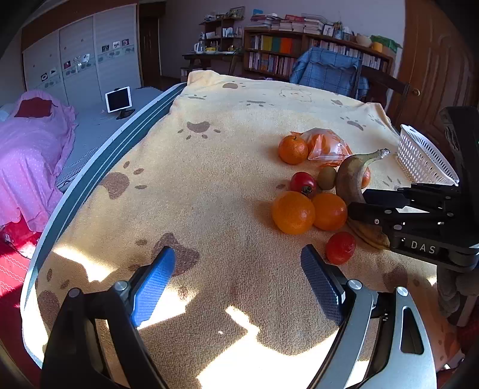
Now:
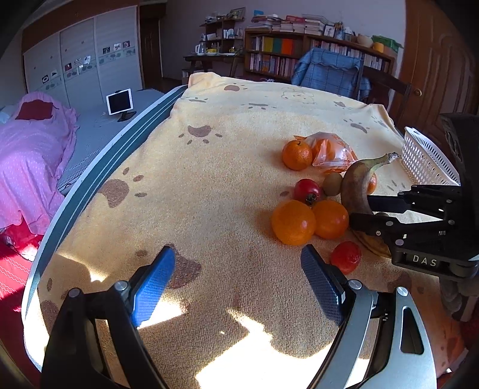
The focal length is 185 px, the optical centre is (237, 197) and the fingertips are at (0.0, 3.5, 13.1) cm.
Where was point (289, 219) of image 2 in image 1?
[288, 209]
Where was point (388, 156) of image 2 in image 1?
[380, 152]
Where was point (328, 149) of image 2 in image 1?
[324, 144]
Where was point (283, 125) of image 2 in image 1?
[281, 121]
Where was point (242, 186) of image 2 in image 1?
[239, 179]
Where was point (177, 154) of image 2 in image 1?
[177, 149]
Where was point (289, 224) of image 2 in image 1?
[289, 214]
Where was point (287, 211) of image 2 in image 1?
[287, 202]
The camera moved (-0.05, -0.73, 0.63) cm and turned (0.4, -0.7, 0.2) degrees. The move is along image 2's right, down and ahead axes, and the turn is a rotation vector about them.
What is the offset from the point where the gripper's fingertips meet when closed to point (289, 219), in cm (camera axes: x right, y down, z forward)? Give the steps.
Match in image 1: (288, 209)
Lens distortion: small
Corrected for the turn = (288, 209) rotated by (-0.4, 0.7, -0.2) degrees = (291, 210)
Parallax in y = 210 - 219 = -9 px, too small to triangulate
Depth by eye ~ 14.7 cm
Right of the camera = (x - centre x) * depth / focal length = (289 - 237) * 14.7 / 185 = 4.1 cm
Down from the camera = (y - centre y) * depth / focal length = (219 - 197) * 14.7 / 185 = 1.7 cm
From the fingertips = (right, down, depth) - fingertips = (4.1, 1.7, 14.7) - (0.0, 3.5, 13.1) = (4.1, -1.8, 1.6) cm
Would closing now pinch that exact spot? no
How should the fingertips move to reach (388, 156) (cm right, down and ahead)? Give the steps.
Match in image 1: (380, 152)
Lens distortion: too large to triangulate
Depth by eye ~ 16.0 cm
Right of the camera ~ 17.8 cm
Down from the camera ~ -4.8 cm
From the fingertips = (right, down, depth) - fingertips = (17.8, -4.8, 16.0) - (0.0, 3.5, 13.1) = (17.8, -8.3, 2.9) cm
Would closing now pinch that exact spot? no
